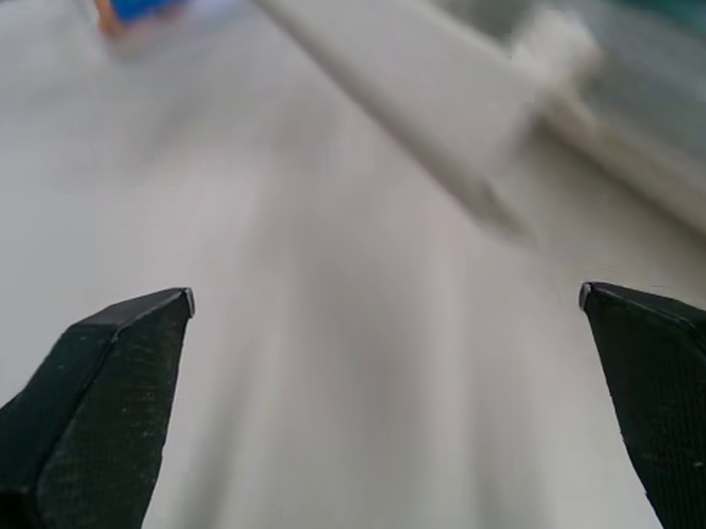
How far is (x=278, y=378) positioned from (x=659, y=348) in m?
0.147

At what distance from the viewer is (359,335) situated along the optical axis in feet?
0.699

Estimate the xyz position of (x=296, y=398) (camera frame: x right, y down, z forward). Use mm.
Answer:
(-20, 47, 199)

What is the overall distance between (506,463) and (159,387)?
0.408 ft

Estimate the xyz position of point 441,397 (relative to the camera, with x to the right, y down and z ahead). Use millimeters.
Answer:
(30, 45, 192)

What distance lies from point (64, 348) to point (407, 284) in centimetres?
16.3

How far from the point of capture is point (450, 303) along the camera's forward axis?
216mm

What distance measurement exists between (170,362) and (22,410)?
29 mm

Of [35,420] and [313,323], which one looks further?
[313,323]

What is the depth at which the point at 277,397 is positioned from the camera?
0.200 meters

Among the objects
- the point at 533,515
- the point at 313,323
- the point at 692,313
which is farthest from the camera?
the point at 313,323

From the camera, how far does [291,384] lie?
0.203 m

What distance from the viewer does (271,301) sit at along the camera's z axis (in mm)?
226

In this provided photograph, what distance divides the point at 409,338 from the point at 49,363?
152mm

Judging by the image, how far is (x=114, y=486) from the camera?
7.0cm

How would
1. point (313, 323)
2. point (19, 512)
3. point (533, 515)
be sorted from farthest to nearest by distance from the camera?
point (313, 323) → point (533, 515) → point (19, 512)

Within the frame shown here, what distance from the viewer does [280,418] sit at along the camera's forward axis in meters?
0.195

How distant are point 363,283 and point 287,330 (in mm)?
36

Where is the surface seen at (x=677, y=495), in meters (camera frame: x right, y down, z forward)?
(0.042, 0.030, 0.072)

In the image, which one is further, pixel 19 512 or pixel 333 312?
pixel 333 312

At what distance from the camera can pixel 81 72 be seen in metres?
0.402

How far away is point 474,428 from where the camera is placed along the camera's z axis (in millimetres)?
183

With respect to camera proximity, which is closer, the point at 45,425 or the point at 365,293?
the point at 45,425
